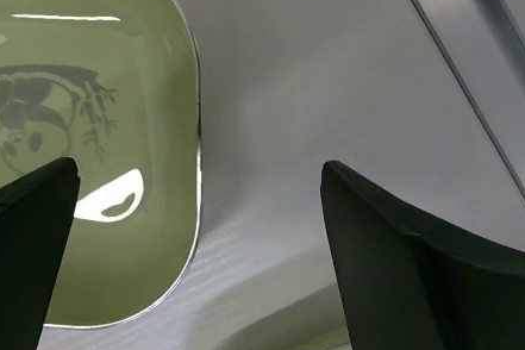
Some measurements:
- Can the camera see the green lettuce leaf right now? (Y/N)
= N
- How big is the gap between the gripper tips and the olive dish at (4, 66)? Report lengths in cm. Leave out the unit.
= 10.8
